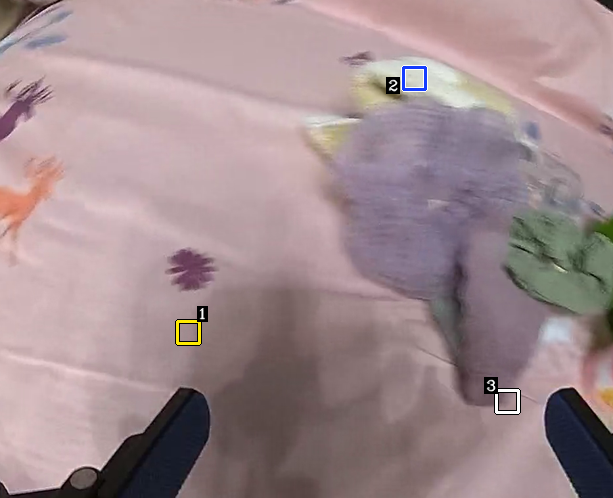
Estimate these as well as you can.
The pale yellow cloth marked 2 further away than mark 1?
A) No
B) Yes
B)

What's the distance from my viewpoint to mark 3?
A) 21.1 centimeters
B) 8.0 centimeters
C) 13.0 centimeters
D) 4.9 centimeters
A)

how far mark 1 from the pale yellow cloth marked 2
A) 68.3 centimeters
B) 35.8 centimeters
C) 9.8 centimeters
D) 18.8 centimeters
D)

